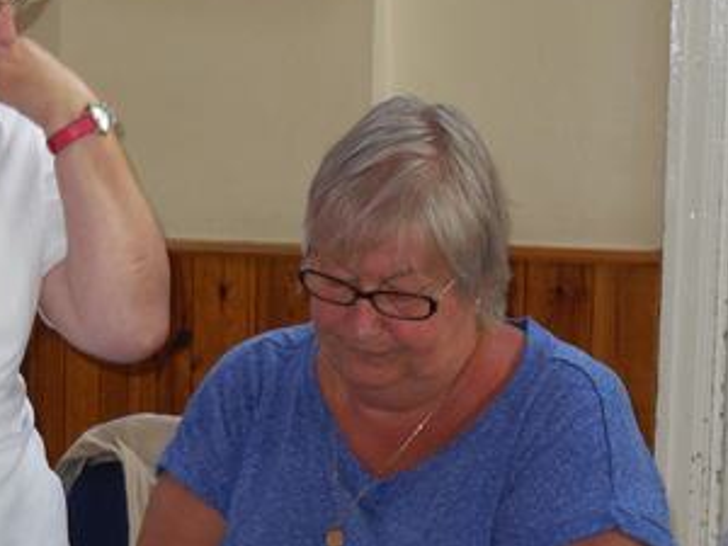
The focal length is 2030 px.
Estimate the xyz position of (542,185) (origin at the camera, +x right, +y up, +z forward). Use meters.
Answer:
(0.32, 0.16, 3.70)

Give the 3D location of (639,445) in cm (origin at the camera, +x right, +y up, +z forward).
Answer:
(27, -17, 198)

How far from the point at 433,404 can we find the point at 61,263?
0.41 m

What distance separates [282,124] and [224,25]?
0.68 ft

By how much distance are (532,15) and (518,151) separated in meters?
0.24

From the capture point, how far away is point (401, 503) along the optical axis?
1.95m

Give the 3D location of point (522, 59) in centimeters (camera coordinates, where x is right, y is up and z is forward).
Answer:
(28, 38, 367)

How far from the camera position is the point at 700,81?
366 cm

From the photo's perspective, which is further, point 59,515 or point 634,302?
point 634,302

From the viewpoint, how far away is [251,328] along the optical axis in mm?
3700

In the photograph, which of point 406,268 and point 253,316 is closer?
point 406,268

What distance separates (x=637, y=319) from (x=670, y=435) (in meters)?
0.23

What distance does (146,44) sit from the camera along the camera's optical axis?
3.65m

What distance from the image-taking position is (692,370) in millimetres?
3723

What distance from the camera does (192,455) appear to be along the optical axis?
207 cm

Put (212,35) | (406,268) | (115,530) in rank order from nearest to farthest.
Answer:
(406,268) → (115,530) → (212,35)

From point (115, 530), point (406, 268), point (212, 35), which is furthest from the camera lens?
point (212, 35)

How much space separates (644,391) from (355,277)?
1.90 meters

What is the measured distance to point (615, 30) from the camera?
12.0 feet

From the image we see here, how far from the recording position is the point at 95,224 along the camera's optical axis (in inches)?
79.9

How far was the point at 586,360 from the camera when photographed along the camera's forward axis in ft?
6.66

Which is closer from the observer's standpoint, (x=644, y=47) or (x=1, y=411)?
(x=1, y=411)

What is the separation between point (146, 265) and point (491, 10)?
5.61ft
